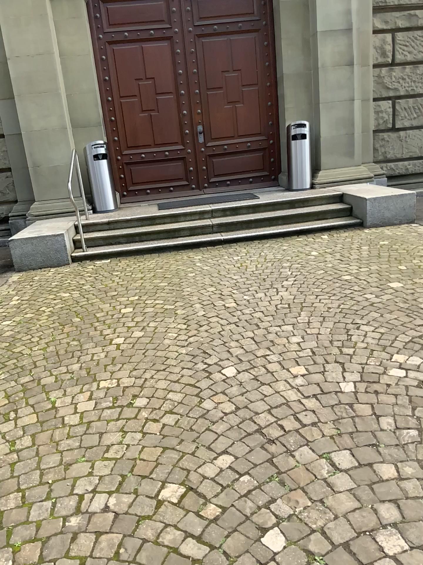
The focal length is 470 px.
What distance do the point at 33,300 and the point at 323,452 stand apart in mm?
3482

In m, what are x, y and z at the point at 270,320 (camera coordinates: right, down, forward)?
(0.46, 0.33, 3.56)

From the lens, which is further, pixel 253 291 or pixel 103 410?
pixel 253 291

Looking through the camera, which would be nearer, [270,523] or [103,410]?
[270,523]

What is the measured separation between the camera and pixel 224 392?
264 cm

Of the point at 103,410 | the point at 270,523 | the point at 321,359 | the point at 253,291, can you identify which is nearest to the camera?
the point at 270,523

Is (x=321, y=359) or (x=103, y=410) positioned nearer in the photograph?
(x=103, y=410)

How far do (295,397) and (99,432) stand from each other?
1.04m

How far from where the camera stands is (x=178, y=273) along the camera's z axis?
16.4 feet

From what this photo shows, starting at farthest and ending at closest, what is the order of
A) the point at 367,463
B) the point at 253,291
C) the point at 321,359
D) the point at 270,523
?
the point at 253,291 > the point at 321,359 > the point at 367,463 > the point at 270,523

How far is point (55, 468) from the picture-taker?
2162 millimetres

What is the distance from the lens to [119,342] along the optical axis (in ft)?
11.3

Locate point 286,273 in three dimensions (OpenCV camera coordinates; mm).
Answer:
(742, -26, 4590)

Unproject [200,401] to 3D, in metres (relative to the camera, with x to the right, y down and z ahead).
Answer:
(-0.06, 0.69, 2.57)

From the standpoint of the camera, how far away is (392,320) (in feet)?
10.8

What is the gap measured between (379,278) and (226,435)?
2446 mm

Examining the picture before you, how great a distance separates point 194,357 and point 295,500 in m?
1.39

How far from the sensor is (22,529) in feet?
6.01

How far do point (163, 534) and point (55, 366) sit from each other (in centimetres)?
172

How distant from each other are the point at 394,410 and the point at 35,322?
2.99m

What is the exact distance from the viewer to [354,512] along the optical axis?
1741 millimetres

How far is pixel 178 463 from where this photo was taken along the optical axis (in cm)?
210

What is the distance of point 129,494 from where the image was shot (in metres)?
1.95
